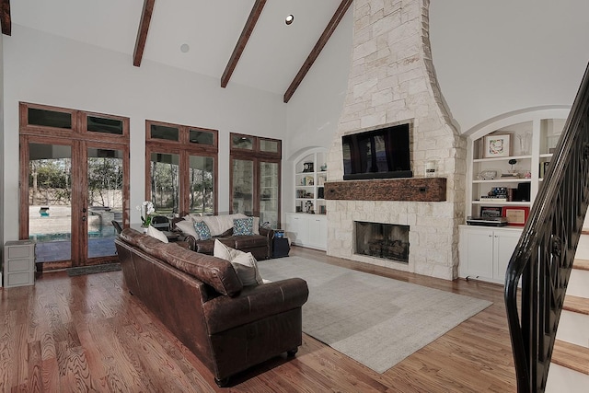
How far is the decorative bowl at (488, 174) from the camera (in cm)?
526.2
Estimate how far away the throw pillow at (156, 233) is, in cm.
398.8
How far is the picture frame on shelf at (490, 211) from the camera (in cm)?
518.4
